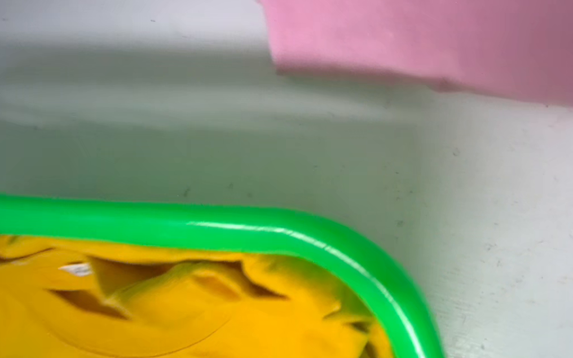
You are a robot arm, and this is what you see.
> between the spot at 499,338 and the spot at 411,298 which is further from camera
Return JSON.
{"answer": "spot at 499,338"}
> Relative to the camera, is the spot at 482,177 nearer than the spot at 60,35? Return JSON.
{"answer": true}
> Estimate depth: the spot at 552,264. I need it in centimetres. A rough figure will do. Return JSON.
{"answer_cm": 18}
> For my depth test, please say which of the spot at 236,82 and the spot at 20,154 is the farther object. Return JSON.
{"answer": "spot at 20,154"}
